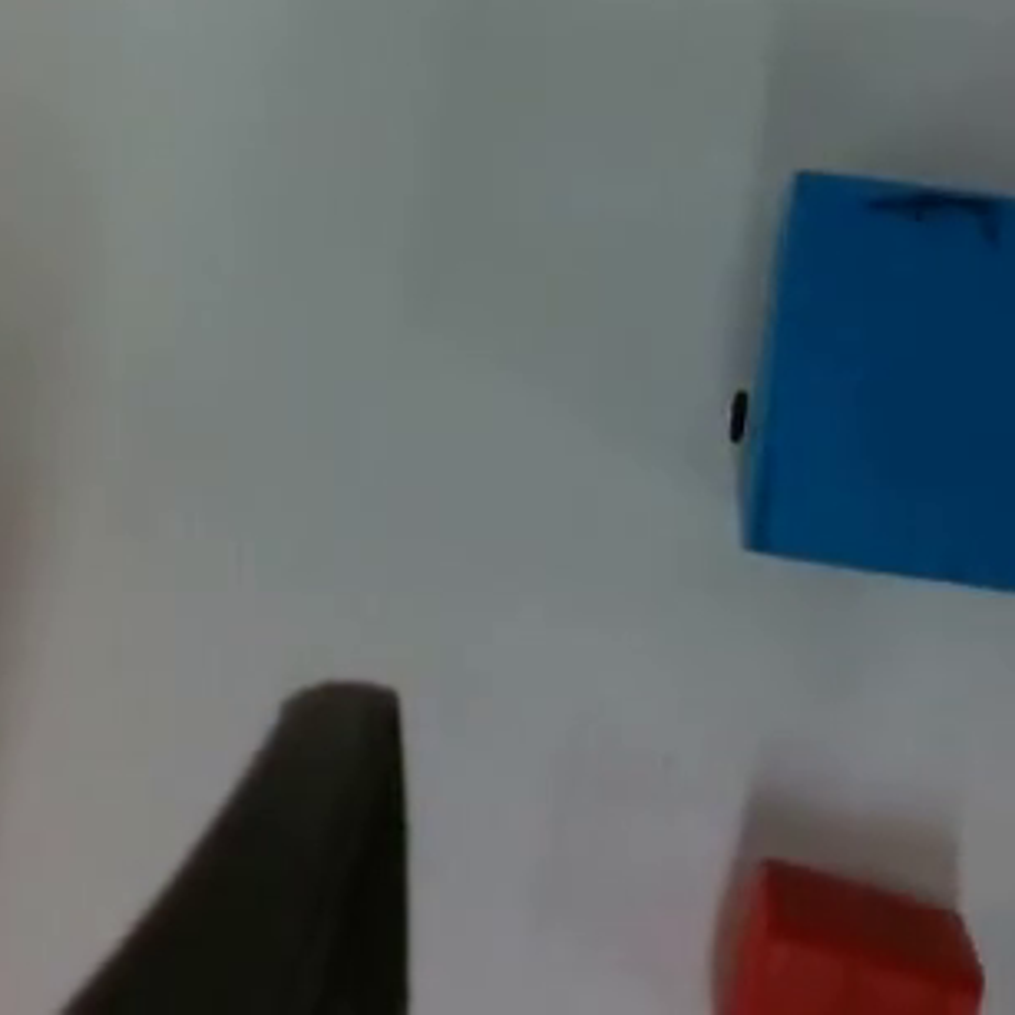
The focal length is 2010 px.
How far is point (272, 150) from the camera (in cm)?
31.2
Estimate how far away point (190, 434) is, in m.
0.31
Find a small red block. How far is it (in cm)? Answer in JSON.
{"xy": [857, 960], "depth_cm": 27.0}
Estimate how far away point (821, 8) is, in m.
0.30
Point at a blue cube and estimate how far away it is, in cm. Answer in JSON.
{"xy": [973, 388], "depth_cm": 25.0}
